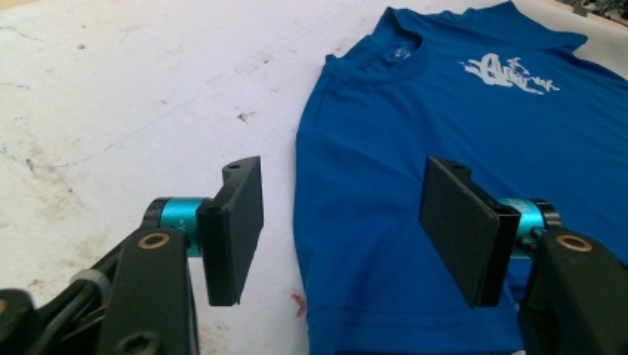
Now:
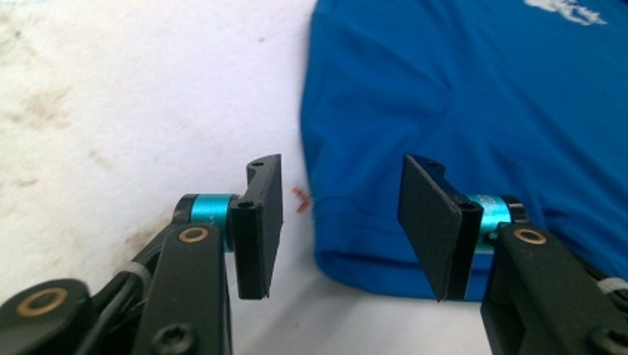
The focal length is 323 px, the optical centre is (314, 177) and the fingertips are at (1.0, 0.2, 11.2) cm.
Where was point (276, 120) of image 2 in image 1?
[272, 231]
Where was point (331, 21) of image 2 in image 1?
[312, 137]
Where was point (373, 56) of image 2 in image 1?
[351, 161]
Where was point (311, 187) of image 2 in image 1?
[307, 291]
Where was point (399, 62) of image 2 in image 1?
[373, 163]
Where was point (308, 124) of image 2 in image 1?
[300, 235]
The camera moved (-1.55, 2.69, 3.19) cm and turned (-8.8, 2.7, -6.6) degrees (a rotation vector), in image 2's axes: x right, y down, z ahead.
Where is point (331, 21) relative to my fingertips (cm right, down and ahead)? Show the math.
Same point in image 1: (312, 137)
Lens distortion: small
Without the rotation = (312, 137) rotated by (8.8, -2.7, 6.6) degrees = (304, 84)
Disparity in y = 84 − 21 = 63 px
Pixels from centre = 84 − 177 = -93 px
Depth = (focal length × move down − pixels from centre × move ahead) ÷ disparity = (323 × 2.69 − (-93) × 3.19) ÷ 63 = (868.87 − (-296.67)) ÷ 63 = 1165.54 ÷ 63 = 18.5 cm
Right of the camera = (x − centre x) × depth ÷ focal length = (331 − 314) × 18.5 ÷ 323 = 1.0 cm
Down from the camera = (y − centre y) × depth ÷ focal length = (21 − 177) × 18.5 ÷ 323 = -8.9 cm
From the fingertips = (right, down, depth) − fingertips = (1.0, -8.9, 18.5) − (1.0, 0.2, 11.2) = (0.0, -9.1, 7.3) cm
If I closed now, would that point be between the fingertips? no
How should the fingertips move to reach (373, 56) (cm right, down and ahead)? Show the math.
Same point in image 1: (351, 161)
Lens distortion: small
Without the rotation = (351, 161) rotated by (8.8, -2.7, 6.6) degrees = (341, 114)
Disparity in y = 114 − 56 = 58 px
Pixels from centre = 114 − 177 = -63 px
Depth = (focal length × move down − pixels from centre × move ahead) ÷ disparity = (323 × 2.69 − (-63) × 3.19) ÷ 58 = (868.87 − (-200.97)) ÷ 58 = 1069.84 ÷ 58 = 18.4 cm
Right of the camera = (x − centre x) × depth ÷ focal length = (373 − 314) × 18.4 ÷ 323 = 3.4 cm
Down from the camera = (y − centre y) × depth ÷ focal length = (56 − 177) × 18.4 ÷ 323 = -6.9 cm
From the fingertips = (right, down, depth) − fingertips = (3.4, -6.9, 18.4) − (1.0, 0.2, 11.2) = (2.4, -7.1, 7.2) cm
If I closed now, would that point be between the fingertips? no
